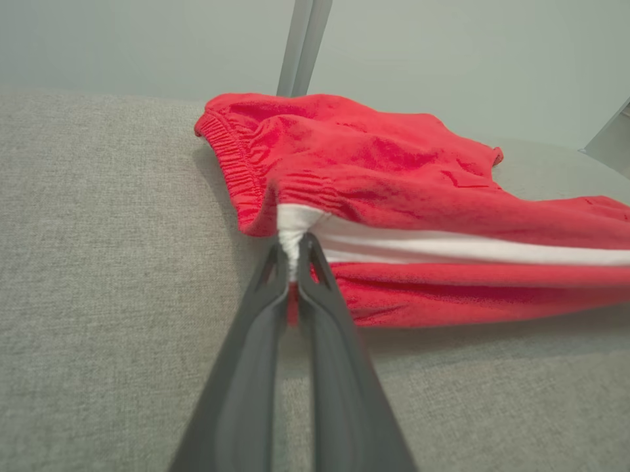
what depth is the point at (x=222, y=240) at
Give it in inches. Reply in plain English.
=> The point at (x=222, y=240) lies at roughly 6.6 inches from the camera.
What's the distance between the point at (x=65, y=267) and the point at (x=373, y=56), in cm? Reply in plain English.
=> The estimated distance from the point at (x=373, y=56) to the point at (x=65, y=267) is 66.2 centimeters.
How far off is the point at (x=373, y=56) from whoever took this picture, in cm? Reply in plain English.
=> From the viewpoint of this photo, the point at (x=373, y=56) is 63.2 centimeters away.
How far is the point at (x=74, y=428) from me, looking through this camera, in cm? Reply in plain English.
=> The range from the camera to the point at (x=74, y=428) is 9.8 centimeters.
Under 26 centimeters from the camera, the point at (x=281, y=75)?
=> No
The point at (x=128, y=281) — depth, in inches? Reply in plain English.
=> The estimated depth of the point at (x=128, y=281) from the camera is 5.4 inches.
